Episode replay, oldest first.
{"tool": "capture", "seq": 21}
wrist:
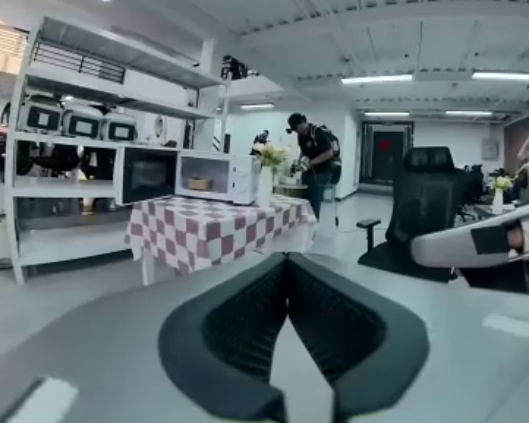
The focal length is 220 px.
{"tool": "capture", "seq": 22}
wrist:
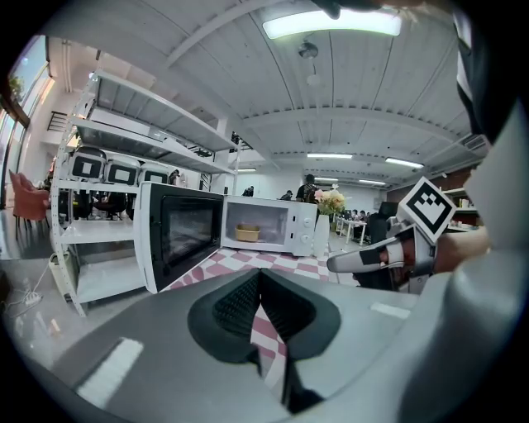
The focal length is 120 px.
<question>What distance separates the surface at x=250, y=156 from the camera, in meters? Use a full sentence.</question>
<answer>From the lens, the surface at x=250, y=156 is about 4.7 metres away.</answer>
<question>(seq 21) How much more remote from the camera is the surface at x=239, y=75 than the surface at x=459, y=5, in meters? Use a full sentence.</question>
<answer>The front-to-back separation from the surface at x=459, y=5 back to the surface at x=239, y=75 is 3.8 metres.</answer>
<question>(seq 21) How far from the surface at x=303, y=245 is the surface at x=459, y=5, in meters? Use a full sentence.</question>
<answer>A straight line from the surface at x=459, y=5 to the surface at x=303, y=245 would be 2.9 metres long.</answer>
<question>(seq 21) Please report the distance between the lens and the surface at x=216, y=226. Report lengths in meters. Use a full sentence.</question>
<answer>The distance between the lens and the surface at x=216, y=226 is 0.9 metres.</answer>
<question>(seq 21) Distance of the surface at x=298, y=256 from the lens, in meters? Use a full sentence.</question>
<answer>The camera depth at the surface at x=298, y=256 is 0.1 metres.</answer>
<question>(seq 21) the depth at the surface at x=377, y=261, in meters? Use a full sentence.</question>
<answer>Measured from the camera, the surface at x=377, y=261 is 1.3 metres away.</answer>
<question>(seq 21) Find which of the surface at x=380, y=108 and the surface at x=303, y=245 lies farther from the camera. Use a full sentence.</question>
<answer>Comparing the surface at x=303, y=245 and the surface at x=380, y=108, the more distant object is the surface at x=380, y=108.</answer>
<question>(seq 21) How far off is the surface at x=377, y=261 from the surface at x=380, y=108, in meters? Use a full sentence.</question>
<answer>From the surface at x=380, y=108 to the surface at x=377, y=261 it is 4.6 metres.</answer>
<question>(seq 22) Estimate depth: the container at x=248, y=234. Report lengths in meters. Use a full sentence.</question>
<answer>The container at x=248, y=234 is at a depth of 0.5 metres.</answer>
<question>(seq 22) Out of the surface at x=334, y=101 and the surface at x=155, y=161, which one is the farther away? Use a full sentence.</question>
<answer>Depth comparison of the surface at x=334, y=101 and the surface at x=155, y=161: the farther is the surface at x=334, y=101.</answer>
